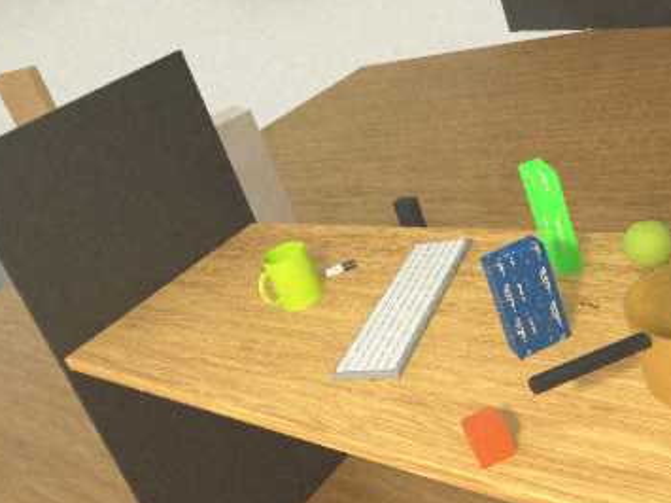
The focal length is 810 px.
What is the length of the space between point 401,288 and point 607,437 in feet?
1.923

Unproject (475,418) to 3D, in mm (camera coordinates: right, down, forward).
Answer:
(186, 221, 1084)

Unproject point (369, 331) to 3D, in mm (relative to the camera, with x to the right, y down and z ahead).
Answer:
(62, 142, 1449)

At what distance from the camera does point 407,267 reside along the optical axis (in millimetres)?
1617

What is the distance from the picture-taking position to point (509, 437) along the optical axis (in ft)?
3.470

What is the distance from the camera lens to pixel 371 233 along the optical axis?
187.5 cm

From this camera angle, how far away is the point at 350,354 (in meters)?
1.405

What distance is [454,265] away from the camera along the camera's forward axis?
1557mm

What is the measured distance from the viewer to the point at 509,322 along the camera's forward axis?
3.980 ft

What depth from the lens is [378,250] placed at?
177.8 cm

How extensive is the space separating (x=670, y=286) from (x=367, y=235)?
85.2 centimetres

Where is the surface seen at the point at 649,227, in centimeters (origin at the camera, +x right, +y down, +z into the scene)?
(51.2, -3.8, 129.7)

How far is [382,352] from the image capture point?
1373mm

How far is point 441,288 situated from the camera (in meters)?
1.498
